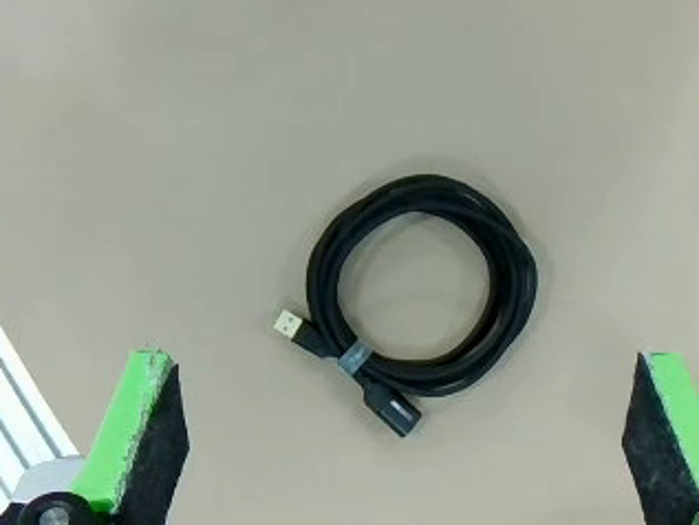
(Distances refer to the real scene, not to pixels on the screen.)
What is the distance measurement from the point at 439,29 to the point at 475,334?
0.595ft

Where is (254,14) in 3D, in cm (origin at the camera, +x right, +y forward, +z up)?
(-5.9, 46.8, 15.0)

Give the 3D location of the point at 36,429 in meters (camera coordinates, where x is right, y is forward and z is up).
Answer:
(-0.251, 0.602, -0.138)

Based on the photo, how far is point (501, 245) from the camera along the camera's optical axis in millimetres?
432

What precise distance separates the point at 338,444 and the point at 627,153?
24.0 cm

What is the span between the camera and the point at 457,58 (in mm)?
462

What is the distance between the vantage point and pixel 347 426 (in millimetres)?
449

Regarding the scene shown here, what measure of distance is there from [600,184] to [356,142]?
0.15 metres

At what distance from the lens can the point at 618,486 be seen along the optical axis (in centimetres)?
44.1

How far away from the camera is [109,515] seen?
10.0 centimetres

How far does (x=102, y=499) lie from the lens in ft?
0.33

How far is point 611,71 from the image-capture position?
458 mm

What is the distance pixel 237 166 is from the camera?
46.2cm

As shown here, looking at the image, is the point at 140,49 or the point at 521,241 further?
the point at 140,49

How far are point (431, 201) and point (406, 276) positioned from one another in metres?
0.05

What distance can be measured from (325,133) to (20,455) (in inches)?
14.63

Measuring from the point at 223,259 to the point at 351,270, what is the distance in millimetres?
74

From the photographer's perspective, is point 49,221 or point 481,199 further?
point 49,221

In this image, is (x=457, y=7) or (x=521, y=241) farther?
(x=457, y=7)

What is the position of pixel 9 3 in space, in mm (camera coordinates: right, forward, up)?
(-226, 475, 166)

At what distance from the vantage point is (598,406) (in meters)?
0.44
